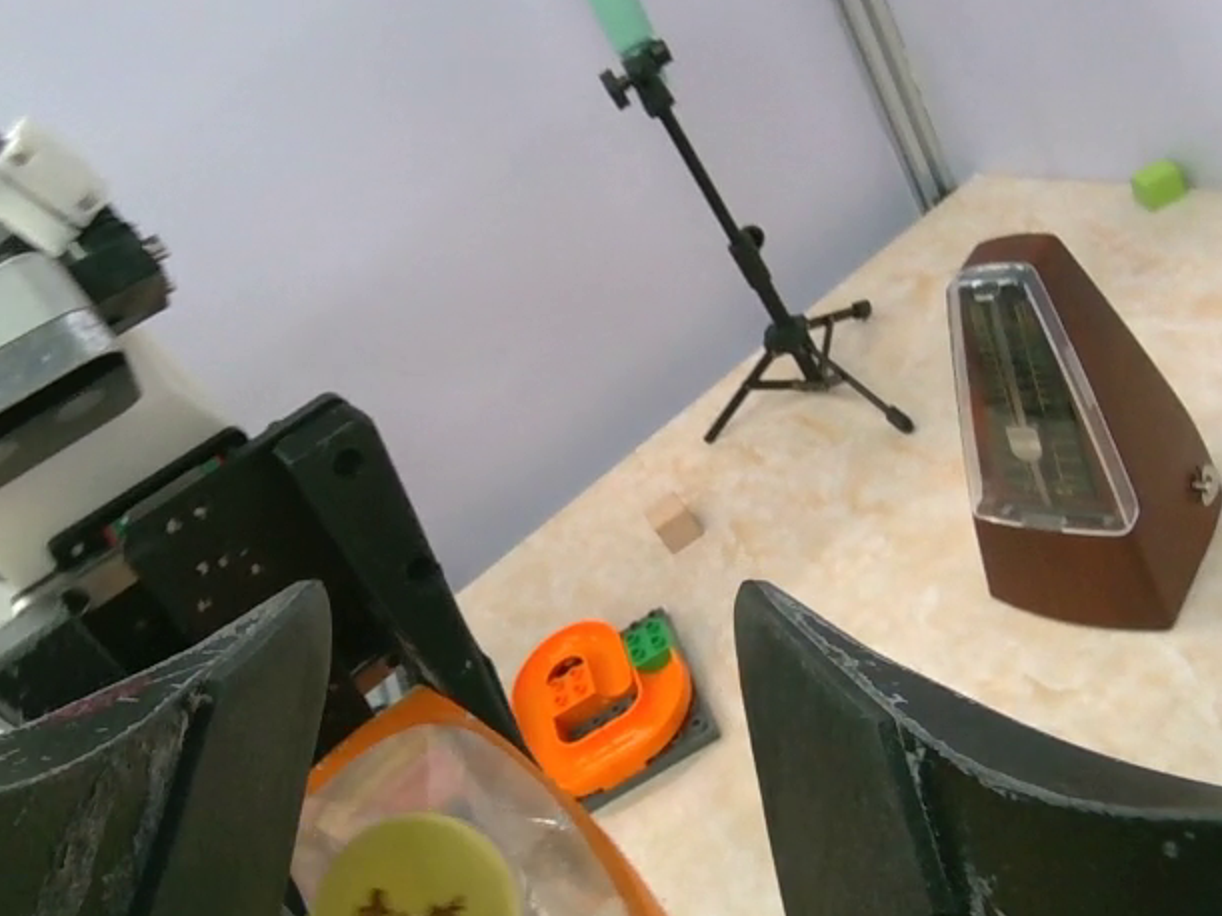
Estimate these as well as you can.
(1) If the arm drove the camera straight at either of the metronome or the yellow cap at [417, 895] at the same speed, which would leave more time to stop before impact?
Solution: the metronome
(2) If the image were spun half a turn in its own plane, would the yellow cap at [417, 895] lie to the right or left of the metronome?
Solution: right
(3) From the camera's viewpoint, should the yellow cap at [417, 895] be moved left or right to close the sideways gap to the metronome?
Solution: right
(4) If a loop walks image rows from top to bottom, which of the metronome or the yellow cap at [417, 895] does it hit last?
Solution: the yellow cap
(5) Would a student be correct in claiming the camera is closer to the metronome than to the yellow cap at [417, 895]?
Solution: no
